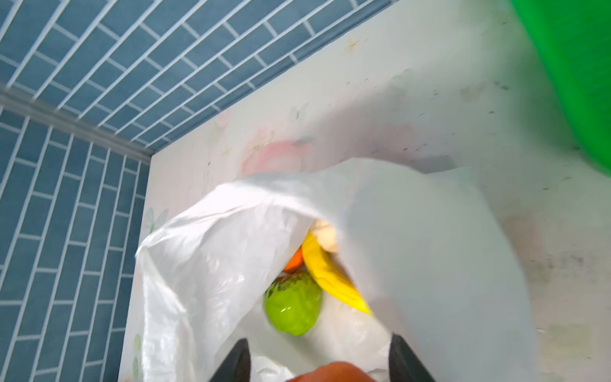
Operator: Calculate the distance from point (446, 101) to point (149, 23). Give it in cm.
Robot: 51.7 centimetres.
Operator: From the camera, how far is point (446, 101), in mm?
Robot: 353 millimetres.
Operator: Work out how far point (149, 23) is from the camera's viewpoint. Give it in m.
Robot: 0.487 metres.
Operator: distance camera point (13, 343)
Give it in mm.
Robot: 525 millimetres.
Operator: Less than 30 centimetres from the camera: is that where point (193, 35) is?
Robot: No.
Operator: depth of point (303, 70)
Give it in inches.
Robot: 20.9 inches.
